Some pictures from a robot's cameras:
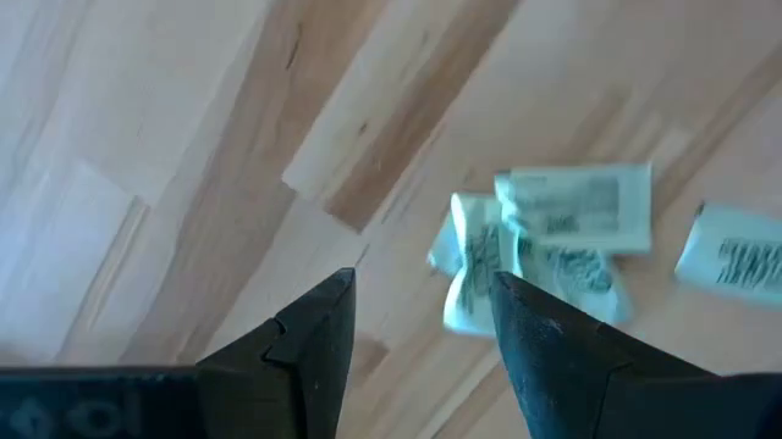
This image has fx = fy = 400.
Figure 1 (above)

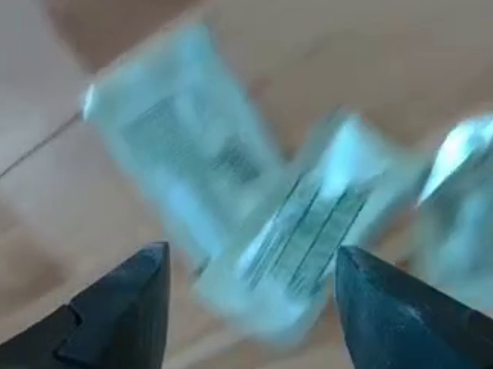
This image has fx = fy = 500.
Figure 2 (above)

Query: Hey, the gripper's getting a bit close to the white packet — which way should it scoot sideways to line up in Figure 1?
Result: right
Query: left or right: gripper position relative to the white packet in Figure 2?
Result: right
